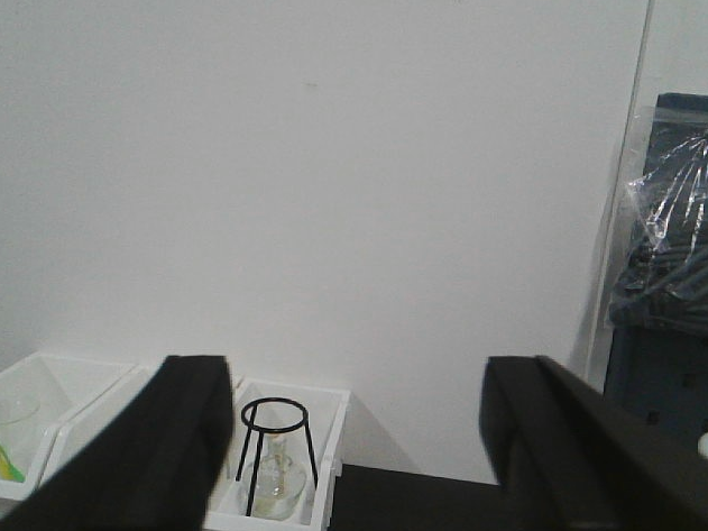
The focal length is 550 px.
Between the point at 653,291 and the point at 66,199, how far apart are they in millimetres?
758

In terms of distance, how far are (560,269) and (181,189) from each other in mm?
518

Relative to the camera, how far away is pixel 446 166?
716 millimetres

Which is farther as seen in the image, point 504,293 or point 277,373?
point 277,373

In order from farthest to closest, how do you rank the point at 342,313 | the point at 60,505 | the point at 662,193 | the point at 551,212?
the point at 342,313
the point at 551,212
the point at 662,193
the point at 60,505

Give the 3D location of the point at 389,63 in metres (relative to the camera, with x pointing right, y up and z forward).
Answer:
(0.045, 0.254, 0.693)

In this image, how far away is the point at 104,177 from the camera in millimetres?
763

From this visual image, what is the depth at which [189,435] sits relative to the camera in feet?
0.29

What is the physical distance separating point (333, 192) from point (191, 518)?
666 millimetres

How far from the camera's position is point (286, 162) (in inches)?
28.90

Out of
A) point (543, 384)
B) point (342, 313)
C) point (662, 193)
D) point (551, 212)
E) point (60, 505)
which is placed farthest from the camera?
point (342, 313)

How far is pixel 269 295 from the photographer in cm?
77.8

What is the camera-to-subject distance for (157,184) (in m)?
0.76

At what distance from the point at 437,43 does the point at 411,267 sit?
28.8cm

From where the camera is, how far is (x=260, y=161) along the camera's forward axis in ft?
2.42

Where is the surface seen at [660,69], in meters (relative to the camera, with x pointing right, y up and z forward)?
(0.367, 0.236, 0.664)

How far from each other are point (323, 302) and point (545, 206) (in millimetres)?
321

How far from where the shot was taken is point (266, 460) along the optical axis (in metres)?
0.65

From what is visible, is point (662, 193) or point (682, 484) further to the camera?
point (662, 193)

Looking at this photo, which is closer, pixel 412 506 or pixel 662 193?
pixel 662 193

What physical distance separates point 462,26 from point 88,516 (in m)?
0.71

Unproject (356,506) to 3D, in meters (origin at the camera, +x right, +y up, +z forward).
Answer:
(0.003, -0.309, 0.727)

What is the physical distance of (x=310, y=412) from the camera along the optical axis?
0.77 metres
